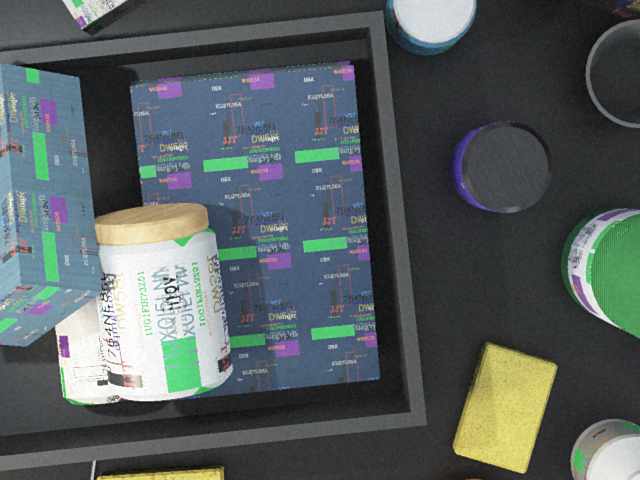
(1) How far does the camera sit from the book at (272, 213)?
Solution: About 1.33 meters
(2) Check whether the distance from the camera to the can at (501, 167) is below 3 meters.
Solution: Yep
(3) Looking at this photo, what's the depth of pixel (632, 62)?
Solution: About 1.42 meters
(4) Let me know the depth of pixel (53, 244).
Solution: About 1.24 meters
